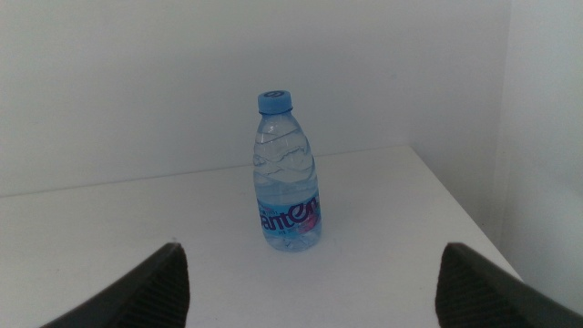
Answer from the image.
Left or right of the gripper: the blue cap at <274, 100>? Left
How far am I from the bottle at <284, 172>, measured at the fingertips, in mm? 277 millimetres
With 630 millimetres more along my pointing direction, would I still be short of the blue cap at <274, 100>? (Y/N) N
